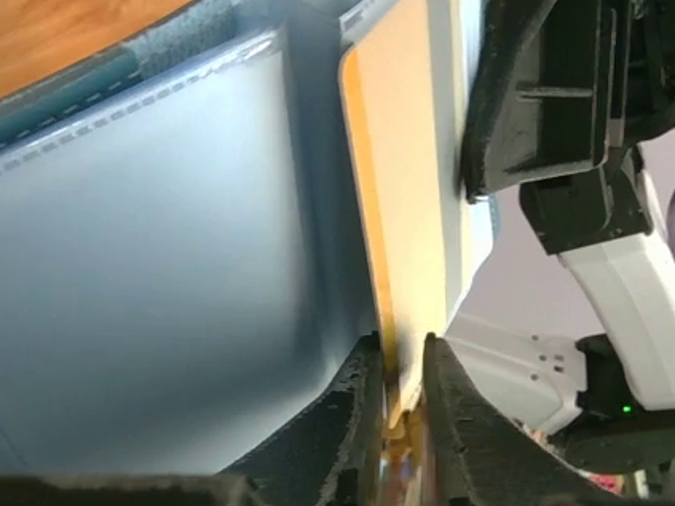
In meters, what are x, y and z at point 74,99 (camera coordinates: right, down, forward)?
(-0.036, -0.021, 0.100)

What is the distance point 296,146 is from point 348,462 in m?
0.061

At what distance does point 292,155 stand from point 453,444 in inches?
2.36

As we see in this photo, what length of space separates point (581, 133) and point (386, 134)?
111 millimetres

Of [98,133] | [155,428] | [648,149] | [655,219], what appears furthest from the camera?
[648,149]

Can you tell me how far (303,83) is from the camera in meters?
0.119

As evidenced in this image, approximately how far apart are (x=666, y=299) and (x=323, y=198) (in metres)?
0.329

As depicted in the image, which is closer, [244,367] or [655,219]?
[244,367]

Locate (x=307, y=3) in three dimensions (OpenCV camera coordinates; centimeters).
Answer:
(-0.5, -4.0, 11.3)

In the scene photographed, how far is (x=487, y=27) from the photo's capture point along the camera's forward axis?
17.6cm

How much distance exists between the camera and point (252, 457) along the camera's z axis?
8.3 centimetres

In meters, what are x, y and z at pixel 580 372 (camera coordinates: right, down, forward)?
(0.181, 0.089, 0.496)

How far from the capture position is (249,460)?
0.082m

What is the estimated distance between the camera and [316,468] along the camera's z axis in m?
0.079

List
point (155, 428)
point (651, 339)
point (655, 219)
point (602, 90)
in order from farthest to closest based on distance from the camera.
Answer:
point (651, 339), point (655, 219), point (602, 90), point (155, 428)

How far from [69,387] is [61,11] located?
15.26 inches

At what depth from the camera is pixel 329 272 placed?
0.140m

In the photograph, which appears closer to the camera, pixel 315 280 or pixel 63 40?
pixel 315 280

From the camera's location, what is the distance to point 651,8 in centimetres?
26.6

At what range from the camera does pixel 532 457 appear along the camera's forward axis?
82 millimetres

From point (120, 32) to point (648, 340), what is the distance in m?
0.410

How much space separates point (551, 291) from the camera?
779 mm

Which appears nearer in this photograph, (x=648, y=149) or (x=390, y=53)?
(x=390, y=53)
